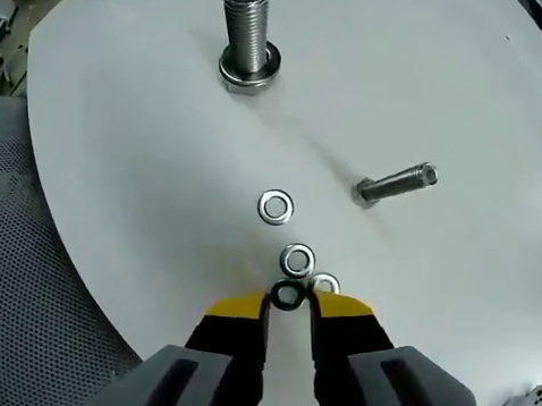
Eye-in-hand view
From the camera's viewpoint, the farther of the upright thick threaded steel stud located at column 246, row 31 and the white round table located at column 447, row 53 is the white round table.
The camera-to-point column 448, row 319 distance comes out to 5.1 inches.
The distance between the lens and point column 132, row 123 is 5.2 inches.
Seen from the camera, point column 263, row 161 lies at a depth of 5.2 inches.
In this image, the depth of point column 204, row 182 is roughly 5.2 inches.
